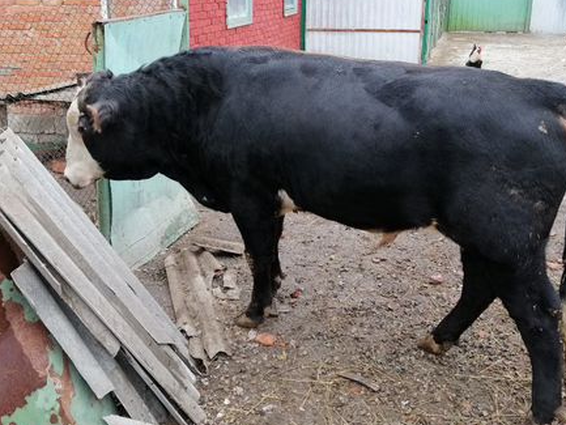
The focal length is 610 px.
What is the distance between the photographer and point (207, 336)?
12.3 ft

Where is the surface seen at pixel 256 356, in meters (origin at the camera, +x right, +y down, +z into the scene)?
(-0.16, 0.87, 3.71)

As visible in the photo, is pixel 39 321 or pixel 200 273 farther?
pixel 200 273

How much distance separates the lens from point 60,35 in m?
7.31

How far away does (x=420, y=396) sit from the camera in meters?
3.35

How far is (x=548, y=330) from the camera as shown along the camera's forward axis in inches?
116

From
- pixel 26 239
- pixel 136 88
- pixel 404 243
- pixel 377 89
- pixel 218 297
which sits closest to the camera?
pixel 26 239

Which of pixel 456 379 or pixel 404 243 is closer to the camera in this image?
pixel 456 379

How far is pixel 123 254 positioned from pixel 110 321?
1.93 m

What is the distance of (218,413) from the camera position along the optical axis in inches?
124

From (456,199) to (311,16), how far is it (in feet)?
38.6

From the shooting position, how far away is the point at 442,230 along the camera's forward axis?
3.05m

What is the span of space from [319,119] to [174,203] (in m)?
2.53

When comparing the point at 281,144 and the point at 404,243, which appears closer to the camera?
the point at 281,144

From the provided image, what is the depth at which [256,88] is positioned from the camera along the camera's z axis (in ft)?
11.5

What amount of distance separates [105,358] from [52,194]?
35.6 inches

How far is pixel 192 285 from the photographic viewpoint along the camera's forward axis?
4.33m

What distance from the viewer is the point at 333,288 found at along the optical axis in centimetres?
455

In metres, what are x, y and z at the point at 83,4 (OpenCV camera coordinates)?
(-2.35, -2.44, 7.13)

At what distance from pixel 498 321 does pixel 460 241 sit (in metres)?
1.39

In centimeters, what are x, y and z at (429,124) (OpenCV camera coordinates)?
(68, -41, 287)

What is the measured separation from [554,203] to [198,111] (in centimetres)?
204

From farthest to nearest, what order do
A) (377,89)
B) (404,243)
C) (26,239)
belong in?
(404,243) > (377,89) > (26,239)
